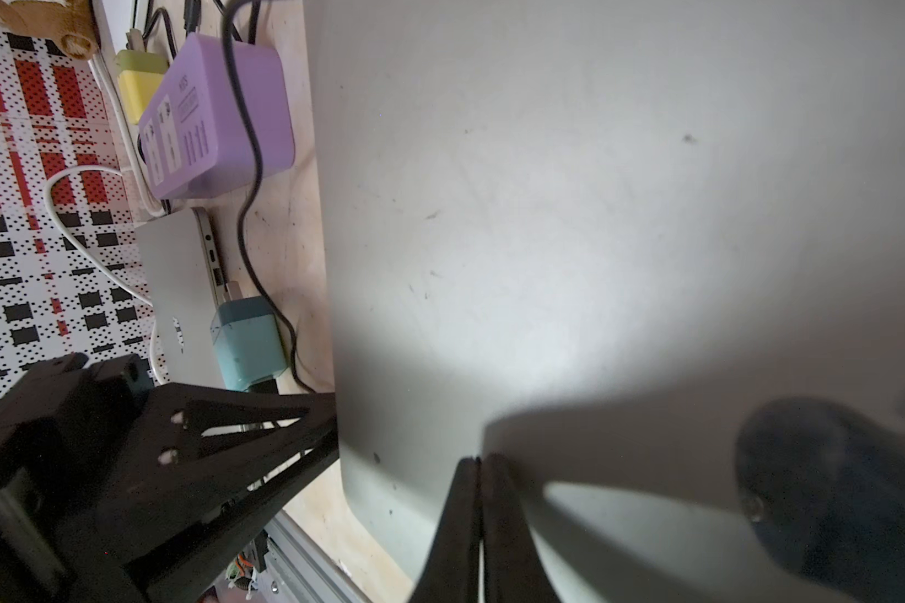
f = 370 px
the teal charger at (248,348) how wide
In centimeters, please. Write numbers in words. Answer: Four centimetres
